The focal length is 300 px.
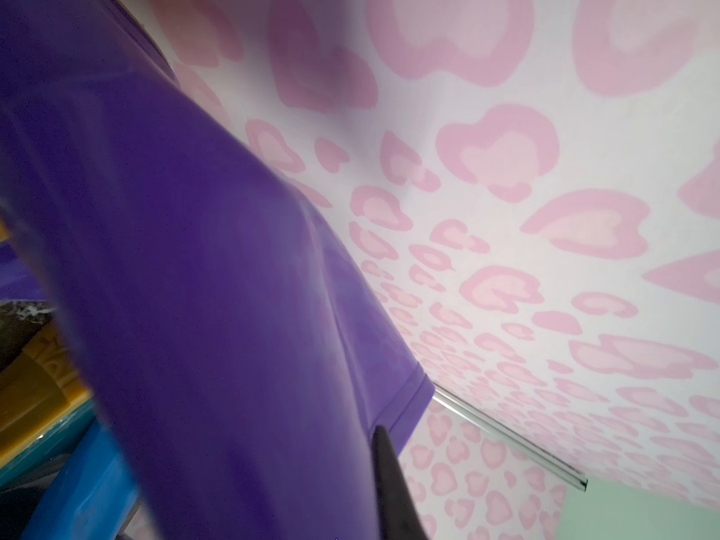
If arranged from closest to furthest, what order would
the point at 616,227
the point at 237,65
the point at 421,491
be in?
1. the point at 616,227
2. the point at 237,65
3. the point at 421,491

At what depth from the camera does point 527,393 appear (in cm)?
53.7

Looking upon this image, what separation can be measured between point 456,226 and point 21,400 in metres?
0.377

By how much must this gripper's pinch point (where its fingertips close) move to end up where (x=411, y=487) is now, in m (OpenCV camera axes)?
(0.136, 0.484, 0.695)

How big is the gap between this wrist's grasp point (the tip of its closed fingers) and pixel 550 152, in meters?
0.152

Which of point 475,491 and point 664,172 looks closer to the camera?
point 664,172

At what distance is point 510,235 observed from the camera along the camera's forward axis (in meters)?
0.217

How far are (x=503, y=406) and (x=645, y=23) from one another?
73.9 cm

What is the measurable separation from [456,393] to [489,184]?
2.531 feet

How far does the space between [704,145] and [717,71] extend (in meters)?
0.029

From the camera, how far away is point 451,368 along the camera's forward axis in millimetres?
666

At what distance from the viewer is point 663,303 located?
198 millimetres

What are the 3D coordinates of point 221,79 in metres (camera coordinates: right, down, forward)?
(-0.106, -0.137, 0.233)

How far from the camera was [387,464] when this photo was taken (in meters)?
0.075

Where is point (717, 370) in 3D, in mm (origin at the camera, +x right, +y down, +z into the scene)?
(276, 72, 229)

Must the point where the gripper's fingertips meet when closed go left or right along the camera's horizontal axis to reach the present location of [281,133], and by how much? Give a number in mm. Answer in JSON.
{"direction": "left", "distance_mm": 67}

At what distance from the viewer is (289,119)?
0.232 metres

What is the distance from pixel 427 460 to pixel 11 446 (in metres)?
0.810

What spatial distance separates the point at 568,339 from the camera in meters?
0.304

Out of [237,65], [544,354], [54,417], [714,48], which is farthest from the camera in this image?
[544,354]

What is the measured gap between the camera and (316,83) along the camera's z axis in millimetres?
189

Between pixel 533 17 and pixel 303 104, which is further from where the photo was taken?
pixel 303 104

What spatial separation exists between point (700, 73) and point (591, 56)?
0.034 meters

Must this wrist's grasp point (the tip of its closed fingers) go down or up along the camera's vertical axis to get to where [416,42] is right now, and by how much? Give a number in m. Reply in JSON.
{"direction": "up", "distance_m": 0.149}

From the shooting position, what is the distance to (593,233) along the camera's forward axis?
179 millimetres

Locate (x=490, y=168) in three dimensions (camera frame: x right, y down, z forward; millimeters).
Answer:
(77, -56, 177)

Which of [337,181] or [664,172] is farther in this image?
[337,181]
